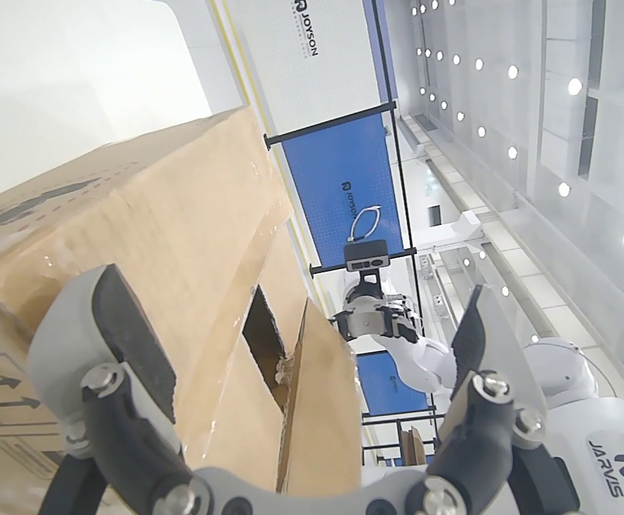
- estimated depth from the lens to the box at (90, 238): 113 mm.
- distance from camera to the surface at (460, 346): 100 mm.
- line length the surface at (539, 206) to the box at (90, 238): 6514 mm.
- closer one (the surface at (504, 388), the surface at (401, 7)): The surface at (504, 388).
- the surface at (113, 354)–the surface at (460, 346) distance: 95 mm.
